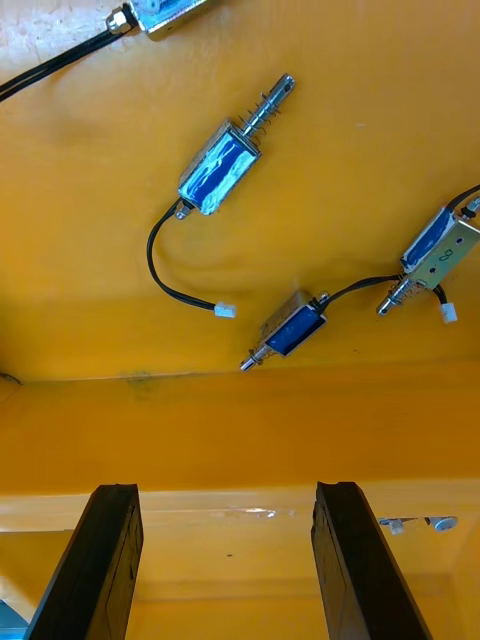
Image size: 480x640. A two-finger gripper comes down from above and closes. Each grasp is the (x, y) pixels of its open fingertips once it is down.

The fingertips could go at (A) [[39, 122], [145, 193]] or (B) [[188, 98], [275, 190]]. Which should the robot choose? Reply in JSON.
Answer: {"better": "B", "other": "misses"}

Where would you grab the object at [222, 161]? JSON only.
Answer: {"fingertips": [[195, 102], [277, 174]]}

